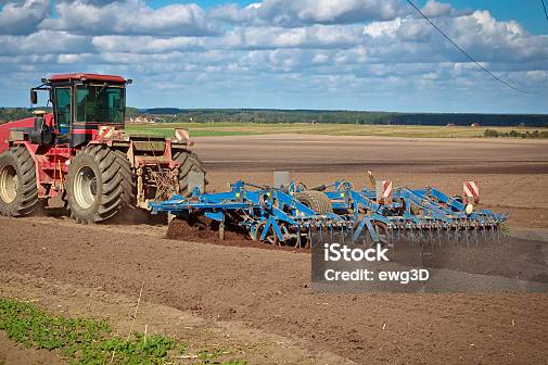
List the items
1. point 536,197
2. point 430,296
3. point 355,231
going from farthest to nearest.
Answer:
point 536,197
point 355,231
point 430,296

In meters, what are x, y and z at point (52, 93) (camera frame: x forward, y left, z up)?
(17.23, 4.54, 1.81)

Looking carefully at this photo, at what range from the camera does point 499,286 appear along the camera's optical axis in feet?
34.2

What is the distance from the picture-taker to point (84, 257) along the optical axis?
1224cm

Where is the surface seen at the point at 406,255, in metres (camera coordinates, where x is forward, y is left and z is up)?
(12.30, -1.92, -1.06)

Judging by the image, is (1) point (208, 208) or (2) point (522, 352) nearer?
(2) point (522, 352)

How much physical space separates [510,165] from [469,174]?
8.63 metres

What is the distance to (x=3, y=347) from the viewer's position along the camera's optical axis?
7941mm

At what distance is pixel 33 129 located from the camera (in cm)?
1794

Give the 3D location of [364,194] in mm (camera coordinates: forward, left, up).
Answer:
(14357, -1524, -212)

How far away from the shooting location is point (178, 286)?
1029 cm

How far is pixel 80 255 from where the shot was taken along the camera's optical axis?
12422 millimetres

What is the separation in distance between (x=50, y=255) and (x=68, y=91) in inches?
210

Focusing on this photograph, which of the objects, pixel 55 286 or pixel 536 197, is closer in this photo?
pixel 55 286

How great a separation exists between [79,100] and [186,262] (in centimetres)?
639

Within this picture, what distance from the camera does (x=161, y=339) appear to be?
790 cm

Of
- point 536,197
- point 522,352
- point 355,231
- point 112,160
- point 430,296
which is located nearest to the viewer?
point 522,352

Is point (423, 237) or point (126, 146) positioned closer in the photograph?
point (423, 237)

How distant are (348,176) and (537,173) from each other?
792 cm

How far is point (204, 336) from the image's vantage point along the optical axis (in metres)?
8.17

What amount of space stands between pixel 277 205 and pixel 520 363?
6338 mm

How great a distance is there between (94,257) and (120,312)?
3.32m

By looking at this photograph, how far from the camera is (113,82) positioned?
17.0 metres
